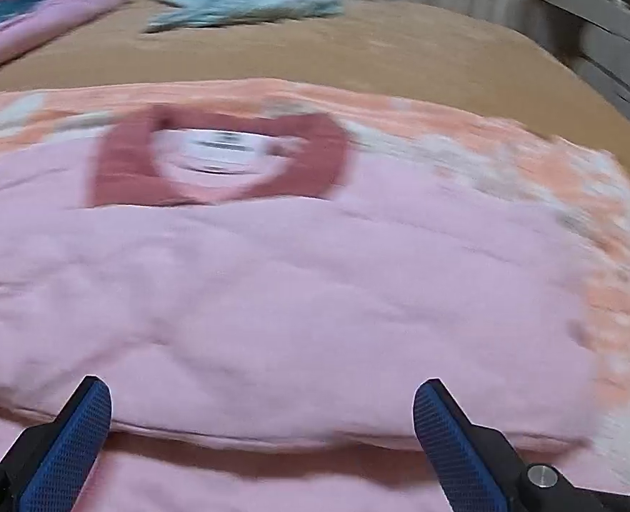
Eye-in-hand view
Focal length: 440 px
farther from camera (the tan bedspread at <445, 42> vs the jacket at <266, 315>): the tan bedspread
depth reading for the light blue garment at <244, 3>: 94.2 centimeters
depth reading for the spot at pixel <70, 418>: 8.3 centimeters
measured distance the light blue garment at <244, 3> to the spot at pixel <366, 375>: 102.8 centimeters
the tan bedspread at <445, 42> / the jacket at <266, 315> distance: 98.0 centimeters
